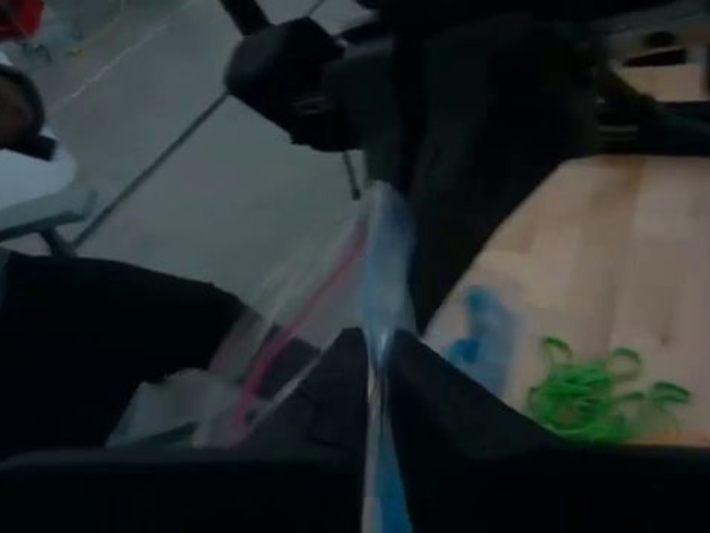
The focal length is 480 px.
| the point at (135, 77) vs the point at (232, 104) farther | The point at (135, 77). |
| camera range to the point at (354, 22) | 0.5 feet. |
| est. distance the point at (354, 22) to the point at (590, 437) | 1.1 feet. |
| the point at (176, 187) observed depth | 7.0 feet. |
